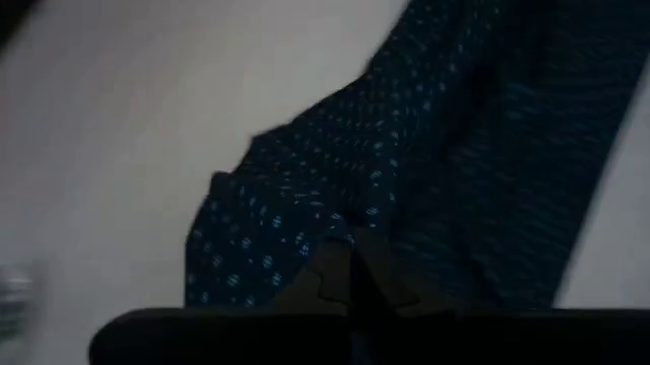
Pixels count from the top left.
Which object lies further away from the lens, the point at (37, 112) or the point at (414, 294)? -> The point at (37, 112).
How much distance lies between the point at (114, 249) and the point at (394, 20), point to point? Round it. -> 0.33 meters.
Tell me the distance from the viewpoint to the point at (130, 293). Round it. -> 0.26 meters.
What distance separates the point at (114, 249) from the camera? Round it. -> 0.26 meters.
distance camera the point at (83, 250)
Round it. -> 0.26 meters.
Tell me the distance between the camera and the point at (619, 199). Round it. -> 0.32 meters.
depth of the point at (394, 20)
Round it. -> 0.33 meters.
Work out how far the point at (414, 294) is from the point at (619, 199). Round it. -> 0.37 meters.
